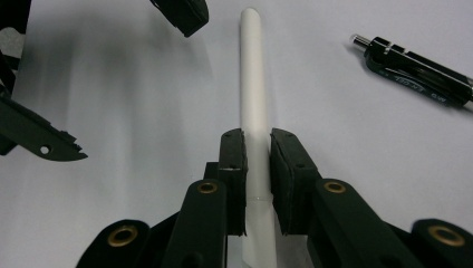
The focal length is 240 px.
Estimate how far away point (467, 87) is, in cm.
10.6
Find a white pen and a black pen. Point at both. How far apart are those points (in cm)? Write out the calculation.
White pen: pixel (252, 72), depth ≈ 13.1 cm
Black pen: pixel (418, 72), depth ≈ 11.4 cm
Offset across the image ≈ 7.8 cm
Depth offset = 13.1 - 11.4 = 1.7 cm
Straight-line distance = √(offset across the image² + depth offset²) = √(7.8² + 1.7²) = 8.0 cm
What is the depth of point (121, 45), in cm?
16.9
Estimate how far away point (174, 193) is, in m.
0.113
